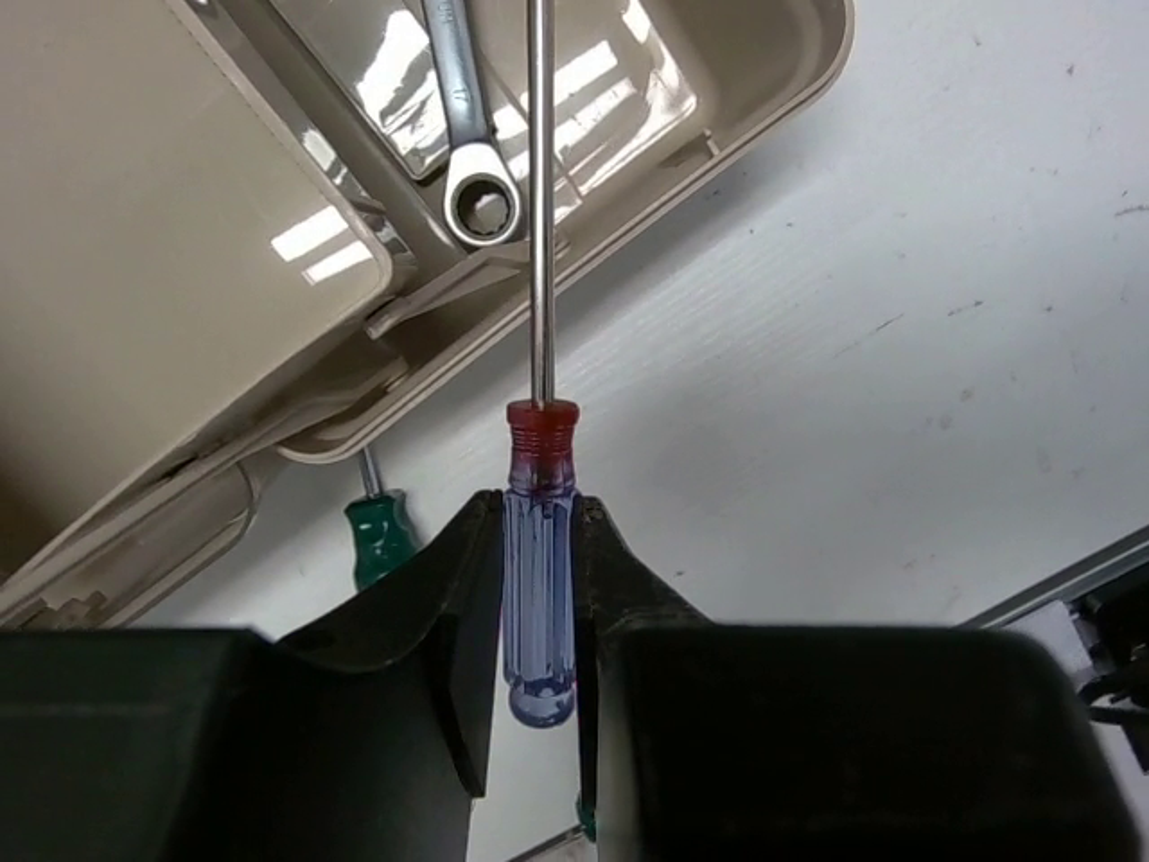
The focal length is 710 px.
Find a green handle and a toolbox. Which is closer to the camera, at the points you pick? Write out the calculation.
Green handle: pixel (381, 525), depth ≈ 32.3 cm
Toolbox: pixel (237, 282), depth ≈ 18.7 cm
Depths: 18.7 < 32.3
Closer: toolbox
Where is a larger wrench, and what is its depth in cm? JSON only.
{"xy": [480, 198], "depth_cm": 28.8}
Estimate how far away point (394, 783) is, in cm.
6.0
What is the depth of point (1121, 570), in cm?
34.2
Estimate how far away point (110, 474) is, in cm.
20.4
